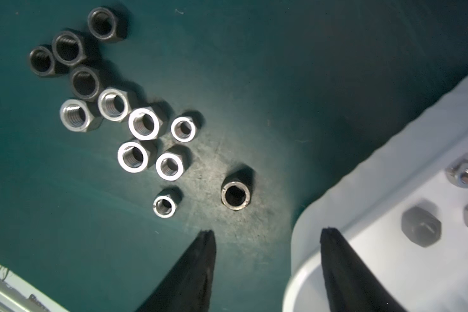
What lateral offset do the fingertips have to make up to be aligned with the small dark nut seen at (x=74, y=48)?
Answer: Left: 5.8in.
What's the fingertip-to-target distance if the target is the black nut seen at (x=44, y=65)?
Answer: 8.0in.
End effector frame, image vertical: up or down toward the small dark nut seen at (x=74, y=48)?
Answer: Up.
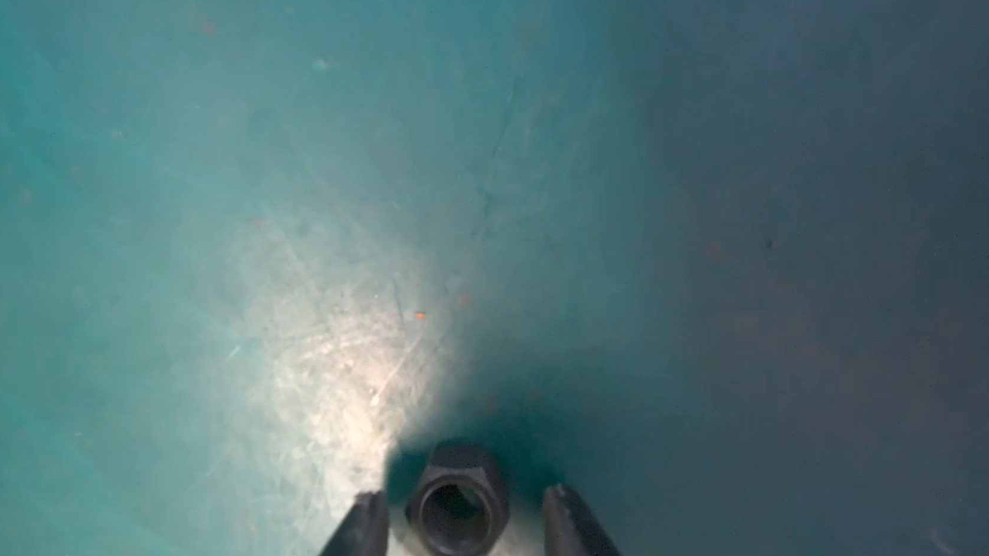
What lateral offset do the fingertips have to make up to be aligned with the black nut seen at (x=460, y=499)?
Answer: Left: 0.1in.
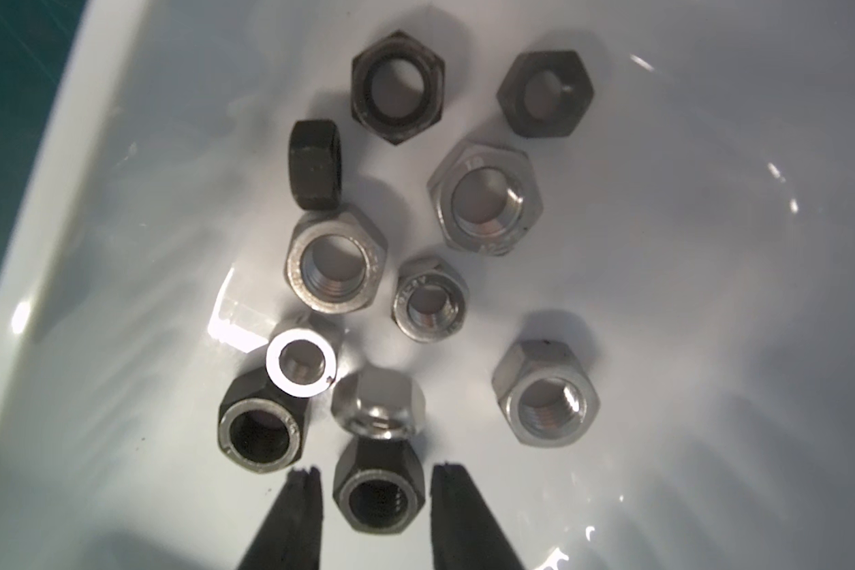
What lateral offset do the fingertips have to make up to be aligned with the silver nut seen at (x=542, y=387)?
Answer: Right: 1.7in.
